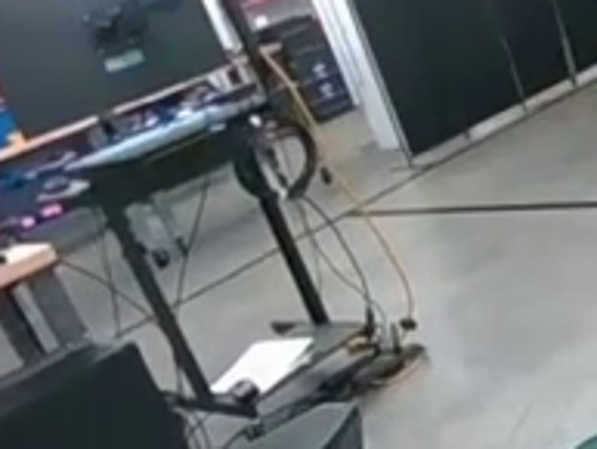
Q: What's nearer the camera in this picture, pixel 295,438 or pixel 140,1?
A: pixel 295,438
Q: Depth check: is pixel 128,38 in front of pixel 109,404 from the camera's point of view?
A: no
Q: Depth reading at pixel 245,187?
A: 11.3ft
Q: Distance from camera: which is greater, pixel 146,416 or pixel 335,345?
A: pixel 335,345
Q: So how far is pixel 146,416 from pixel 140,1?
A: 4.2ft
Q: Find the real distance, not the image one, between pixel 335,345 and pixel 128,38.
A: 3.8ft
